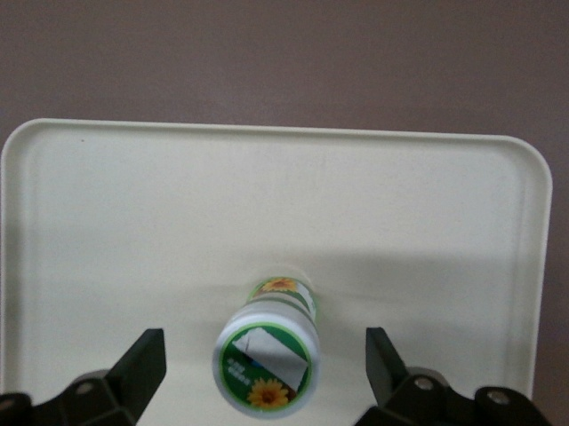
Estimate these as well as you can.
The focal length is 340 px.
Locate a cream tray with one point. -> x=108, y=223
